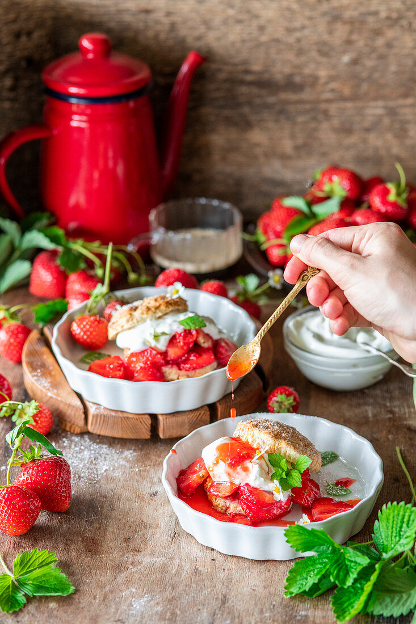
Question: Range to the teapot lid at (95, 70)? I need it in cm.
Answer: about 79.8 centimetres

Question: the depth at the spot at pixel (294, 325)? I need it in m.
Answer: about 0.709 metres

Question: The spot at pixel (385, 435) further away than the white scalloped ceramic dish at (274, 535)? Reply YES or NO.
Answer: YES

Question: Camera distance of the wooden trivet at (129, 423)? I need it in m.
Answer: about 0.646 metres

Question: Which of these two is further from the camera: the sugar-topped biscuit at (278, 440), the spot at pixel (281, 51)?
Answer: the spot at pixel (281, 51)

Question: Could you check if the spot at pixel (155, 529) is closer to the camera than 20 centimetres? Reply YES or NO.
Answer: NO

